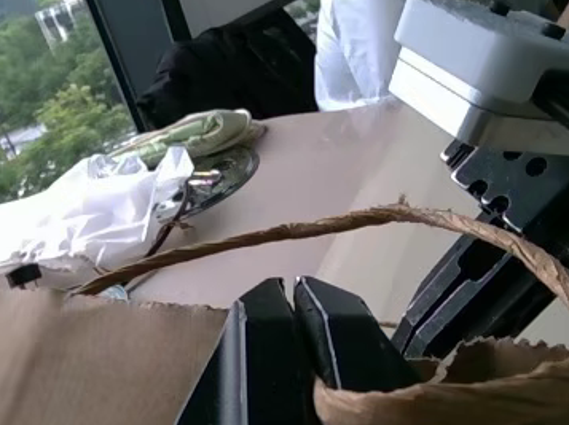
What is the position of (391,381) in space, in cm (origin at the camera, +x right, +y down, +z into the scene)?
(1.1, 1.8, 6.6)

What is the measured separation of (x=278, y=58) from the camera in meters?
1.070

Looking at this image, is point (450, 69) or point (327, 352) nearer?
point (327, 352)

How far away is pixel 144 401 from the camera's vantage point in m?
0.103

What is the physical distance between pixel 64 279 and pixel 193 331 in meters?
0.451

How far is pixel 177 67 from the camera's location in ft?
3.136

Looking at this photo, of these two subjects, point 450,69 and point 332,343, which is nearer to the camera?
point 332,343

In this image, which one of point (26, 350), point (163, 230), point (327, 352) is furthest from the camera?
point (163, 230)

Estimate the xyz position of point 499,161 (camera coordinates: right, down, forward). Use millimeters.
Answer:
(62, -14, 188)

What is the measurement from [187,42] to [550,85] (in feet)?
2.960

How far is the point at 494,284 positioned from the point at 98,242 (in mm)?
395

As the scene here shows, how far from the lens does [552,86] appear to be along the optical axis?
5.36 inches

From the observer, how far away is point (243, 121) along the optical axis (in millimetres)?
731

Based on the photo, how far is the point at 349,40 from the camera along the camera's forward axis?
832 mm

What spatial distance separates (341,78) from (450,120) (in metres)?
0.751

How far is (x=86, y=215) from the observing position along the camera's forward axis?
0.551 meters

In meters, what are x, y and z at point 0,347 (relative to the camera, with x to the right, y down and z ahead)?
(-0.057, 0.027, 0.120)

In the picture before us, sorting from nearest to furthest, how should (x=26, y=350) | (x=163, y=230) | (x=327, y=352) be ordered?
(x=327, y=352) < (x=26, y=350) < (x=163, y=230)

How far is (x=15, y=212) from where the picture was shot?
0.589 metres

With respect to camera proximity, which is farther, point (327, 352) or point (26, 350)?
point (26, 350)

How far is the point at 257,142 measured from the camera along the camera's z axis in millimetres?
718

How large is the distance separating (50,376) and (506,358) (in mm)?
80

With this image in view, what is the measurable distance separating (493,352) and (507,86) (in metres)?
0.062
